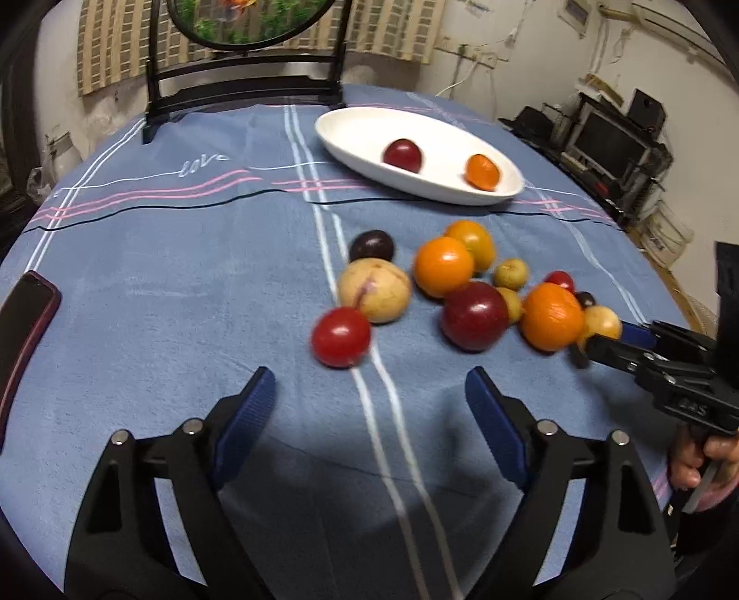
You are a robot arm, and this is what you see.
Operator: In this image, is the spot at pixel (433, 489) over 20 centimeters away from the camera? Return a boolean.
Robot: False
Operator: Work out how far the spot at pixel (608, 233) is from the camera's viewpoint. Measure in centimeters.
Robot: 31.7 centimeters.
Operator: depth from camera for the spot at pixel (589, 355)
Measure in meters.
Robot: 0.143 meters.
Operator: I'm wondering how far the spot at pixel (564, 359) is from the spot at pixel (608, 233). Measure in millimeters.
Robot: 309 millimeters.
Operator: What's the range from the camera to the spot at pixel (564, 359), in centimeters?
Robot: 16.5 centimeters.
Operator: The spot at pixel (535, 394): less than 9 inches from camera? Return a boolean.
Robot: True
